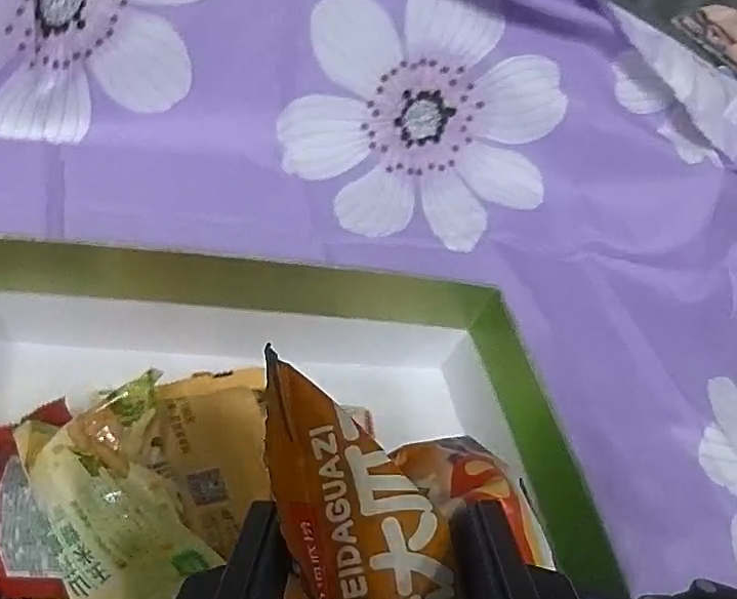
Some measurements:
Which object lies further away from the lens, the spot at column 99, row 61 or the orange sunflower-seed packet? the spot at column 99, row 61
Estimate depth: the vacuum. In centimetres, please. I don't see any vacuum in this image.
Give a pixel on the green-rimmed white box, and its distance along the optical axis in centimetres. column 219, row 269, 27.8 cm
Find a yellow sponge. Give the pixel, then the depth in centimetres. This photo doesn't show any yellow sponge.
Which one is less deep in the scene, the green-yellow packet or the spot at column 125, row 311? the green-yellow packet
